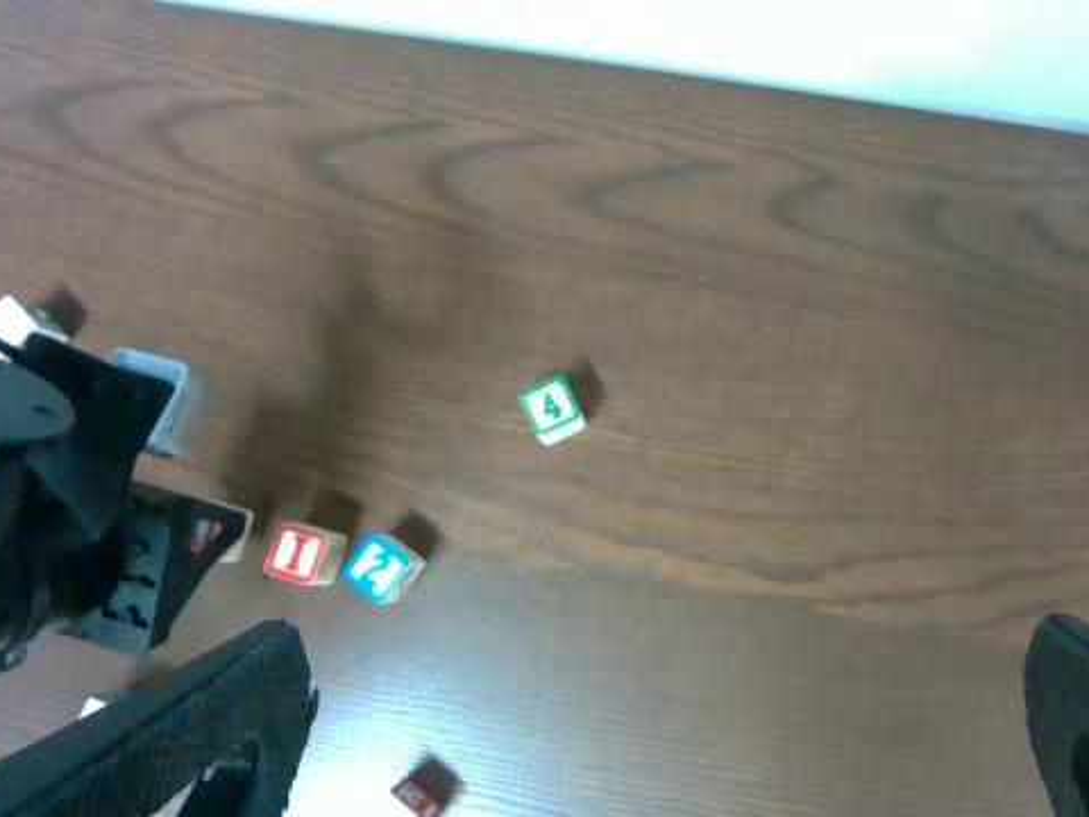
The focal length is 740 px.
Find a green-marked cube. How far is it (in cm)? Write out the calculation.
Location: (554, 411)
Edges: (538, 383), (565, 436)
Span in the image = √((565 - 538)² + (436 - 383)²) = 59 px
Physical span ≈ 3.6 cm
Distance = focal length · physical span / span in the image = 740 · 3.6 / 59 = 45.2 cm
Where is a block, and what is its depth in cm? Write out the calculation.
Location: (382, 568)
Edges: (357, 550), (406, 587)
Span in the image = √((406 - 357)² + (587 - 550)²) = 61 px
Physical span ≈ 3.5 cm
Distance = focal length · physical span / span in the image = 740 · 3.5 / 61 = 42.5 cm
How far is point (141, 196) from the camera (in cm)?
50.6
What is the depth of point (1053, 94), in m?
0.514
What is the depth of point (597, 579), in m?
0.450
